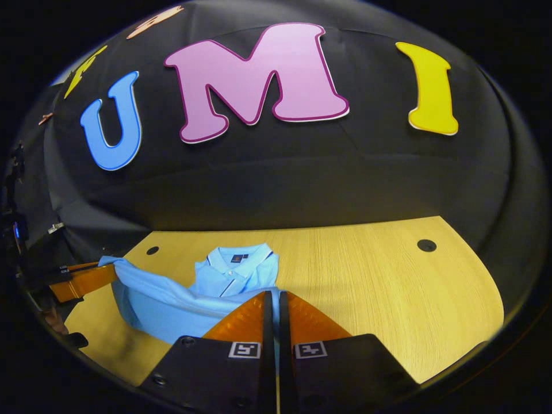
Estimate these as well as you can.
> How far is the surface at [140, 252] from the surface at [262, 147]? Report lengths in inches. Digits only.
22
> The surface at [322, 137] is how far from the camera? Report lengths in inches. Digits only.
13
> Find the distance between the surface at [140, 252] and the camera. Report lengths in inches. Digits only.
20
